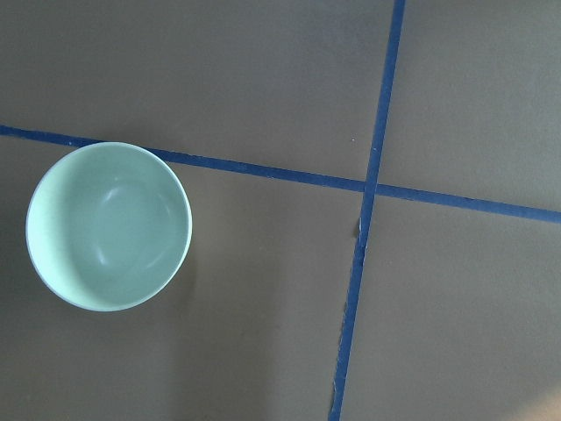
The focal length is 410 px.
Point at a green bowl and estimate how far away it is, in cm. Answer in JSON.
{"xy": [110, 225], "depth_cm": 37.6}
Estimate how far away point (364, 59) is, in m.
0.38
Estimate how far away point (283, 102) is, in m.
0.38
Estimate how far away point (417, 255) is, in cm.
36.7
